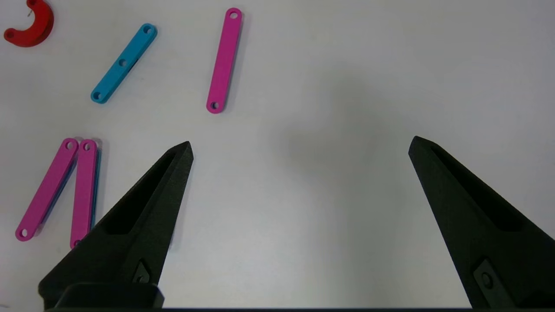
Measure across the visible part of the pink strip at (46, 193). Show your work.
Physical size ≈ 12.9 cm
Opposite edges: (22, 241), (74, 139)
Size in pixels = √((74 - 22)² + (241 - 139)²) = 114 px
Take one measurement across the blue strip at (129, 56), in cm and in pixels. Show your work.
Physical size ≈ 11.8 cm
Opposite edges: (95, 101), (153, 25)
Size in pixels = √((153 - 95)² + (101 - 25)²) = 96 px
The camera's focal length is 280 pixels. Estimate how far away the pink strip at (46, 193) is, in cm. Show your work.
Distance = focal length × physical size / size in pixels = 280 × 12.9 / 114 = 31.7 cm
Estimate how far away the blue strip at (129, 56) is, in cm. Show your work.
Distance = focal length × physical size / size in pixels = 280 × 11.8 / 96 = 34.4 cm
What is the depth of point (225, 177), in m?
0.33
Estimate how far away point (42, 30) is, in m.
0.35
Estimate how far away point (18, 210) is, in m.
0.34
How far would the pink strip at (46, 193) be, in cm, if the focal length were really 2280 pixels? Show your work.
Distance = focal length × physical size / size in pixels = 2280 × 12.9 / 114 = 258.0 cm
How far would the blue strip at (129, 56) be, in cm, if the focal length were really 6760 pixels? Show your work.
Distance = focal length × physical size / size in pixels = 6760 × 11.8 / 96 = 830.9 cm
